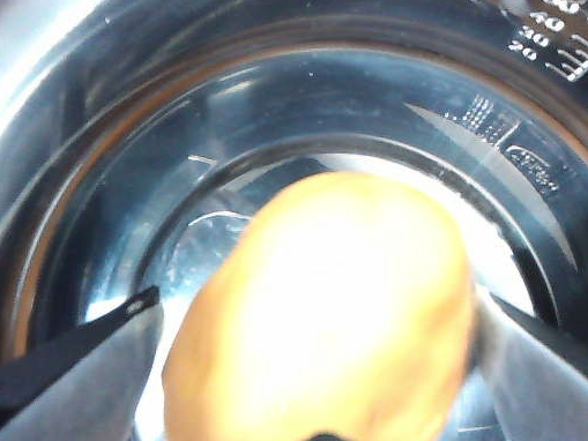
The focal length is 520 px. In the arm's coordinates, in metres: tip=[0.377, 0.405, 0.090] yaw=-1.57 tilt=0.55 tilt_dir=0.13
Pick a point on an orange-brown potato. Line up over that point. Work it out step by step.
Orange-brown potato: pixel (329, 327)
Spot straight below the gripper: (317, 299)
Error right in the picture: about 0.005 m
Error up in the picture: about -0.004 m
Picture right, in the arm's axes = (cos(yaw), sin(yaw)) = (cos(-1.57), sin(-1.57)) = (0.001, -1.000)
Picture up, in the arm's axes = (-sin(yaw), cos(yaw)) = (1.000, 0.001)
Move = error right * picture right + error up * picture up = 0.005 * (0.001, -1.000) + (-0.004) * (1.000, 0.001) = (-0.004, -0.005) m
Target = tip + move = (0.377, 0.405) + (-0.004, -0.005) = (0.373, 0.400) m
Length of the move = sqrt((-0.004)^2 + (-0.005)^2) = 0.006 m
Lined up already (within 0.02 m)? 0.006 < 0.02, so yes
